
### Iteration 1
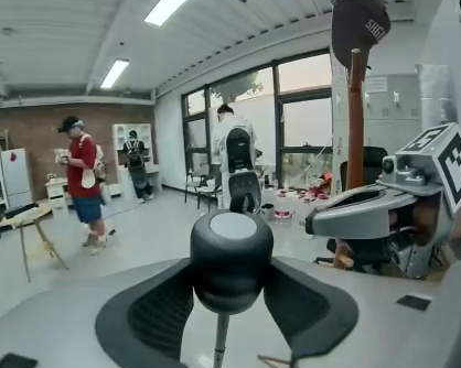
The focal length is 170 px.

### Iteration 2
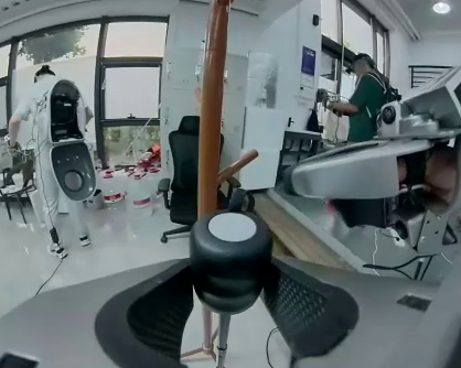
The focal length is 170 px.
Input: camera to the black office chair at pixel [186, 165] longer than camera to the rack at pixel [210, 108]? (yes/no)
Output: Yes.
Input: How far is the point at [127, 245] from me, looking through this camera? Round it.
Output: 5 feet.
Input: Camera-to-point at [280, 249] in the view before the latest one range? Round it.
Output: 6 feet.
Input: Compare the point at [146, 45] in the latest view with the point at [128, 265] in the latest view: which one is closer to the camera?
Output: The point at [128, 265] in the latest view.
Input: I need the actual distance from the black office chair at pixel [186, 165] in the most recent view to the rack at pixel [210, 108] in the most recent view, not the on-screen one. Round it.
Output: 5 feet.
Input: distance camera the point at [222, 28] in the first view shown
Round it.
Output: 7 feet.
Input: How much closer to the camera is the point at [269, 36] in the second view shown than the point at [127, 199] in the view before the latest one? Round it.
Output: 8 feet.
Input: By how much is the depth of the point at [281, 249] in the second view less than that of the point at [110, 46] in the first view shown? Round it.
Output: 2 feet.
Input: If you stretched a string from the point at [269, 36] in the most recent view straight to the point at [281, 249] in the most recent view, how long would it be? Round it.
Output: 9 feet.
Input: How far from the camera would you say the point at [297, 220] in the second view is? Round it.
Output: 5 feet.
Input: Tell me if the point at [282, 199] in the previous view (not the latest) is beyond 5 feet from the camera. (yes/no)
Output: Yes.
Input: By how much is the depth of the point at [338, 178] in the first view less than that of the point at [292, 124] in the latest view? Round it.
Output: 3 feet.
